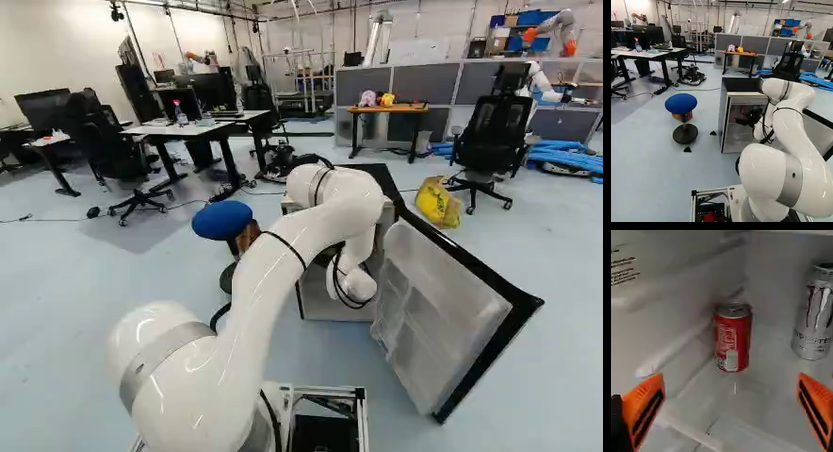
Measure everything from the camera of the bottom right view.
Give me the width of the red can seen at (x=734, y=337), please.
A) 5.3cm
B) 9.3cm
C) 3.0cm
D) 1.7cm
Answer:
A
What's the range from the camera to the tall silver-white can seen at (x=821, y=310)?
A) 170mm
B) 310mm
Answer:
B
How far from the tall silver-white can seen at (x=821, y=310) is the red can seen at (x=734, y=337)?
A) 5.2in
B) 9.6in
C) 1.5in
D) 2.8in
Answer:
A
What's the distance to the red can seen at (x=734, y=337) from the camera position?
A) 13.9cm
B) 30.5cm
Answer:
B
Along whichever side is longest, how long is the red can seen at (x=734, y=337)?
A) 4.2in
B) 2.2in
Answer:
A
